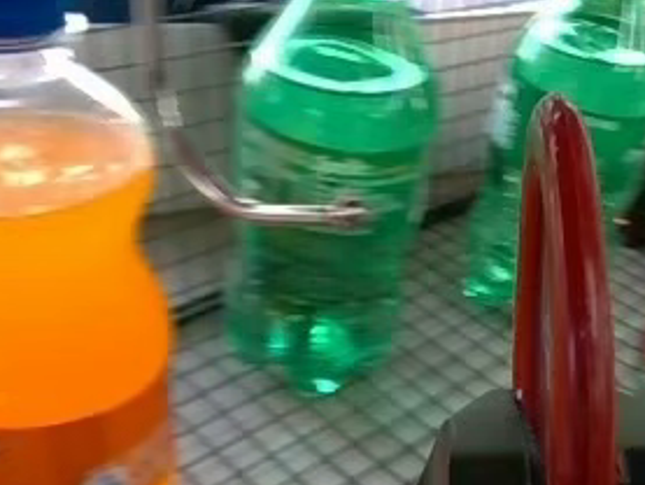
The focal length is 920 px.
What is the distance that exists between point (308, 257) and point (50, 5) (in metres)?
0.13

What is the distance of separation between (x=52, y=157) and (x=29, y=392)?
0.05 m

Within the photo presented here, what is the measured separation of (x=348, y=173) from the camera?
282 millimetres

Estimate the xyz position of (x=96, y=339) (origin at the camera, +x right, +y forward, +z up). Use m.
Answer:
(-0.049, 0.210, -0.022)

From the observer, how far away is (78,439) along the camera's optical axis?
0.704 ft

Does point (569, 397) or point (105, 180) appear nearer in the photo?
point (569, 397)

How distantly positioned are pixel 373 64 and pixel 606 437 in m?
0.22

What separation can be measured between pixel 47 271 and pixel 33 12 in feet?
0.16

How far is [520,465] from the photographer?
70mm

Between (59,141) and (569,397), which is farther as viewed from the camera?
(59,141)

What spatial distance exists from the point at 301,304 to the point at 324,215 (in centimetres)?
3.9

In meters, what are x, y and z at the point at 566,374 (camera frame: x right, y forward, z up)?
(0.018, 0.065, -0.010)

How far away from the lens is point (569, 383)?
6.5 centimetres

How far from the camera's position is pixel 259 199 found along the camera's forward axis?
0.30 metres

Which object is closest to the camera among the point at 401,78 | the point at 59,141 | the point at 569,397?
the point at 569,397

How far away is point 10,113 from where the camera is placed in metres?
0.19

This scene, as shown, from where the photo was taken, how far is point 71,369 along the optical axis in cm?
20.9

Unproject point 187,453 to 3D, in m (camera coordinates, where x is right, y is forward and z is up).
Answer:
(-0.043, 0.301, -0.068)

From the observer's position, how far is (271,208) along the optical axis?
11.66 inches

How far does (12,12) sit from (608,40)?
0.692 ft

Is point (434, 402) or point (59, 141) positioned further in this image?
point (434, 402)

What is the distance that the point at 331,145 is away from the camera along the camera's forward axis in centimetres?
28.0

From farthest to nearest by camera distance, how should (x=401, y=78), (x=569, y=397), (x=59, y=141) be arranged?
(x=401, y=78) → (x=59, y=141) → (x=569, y=397)
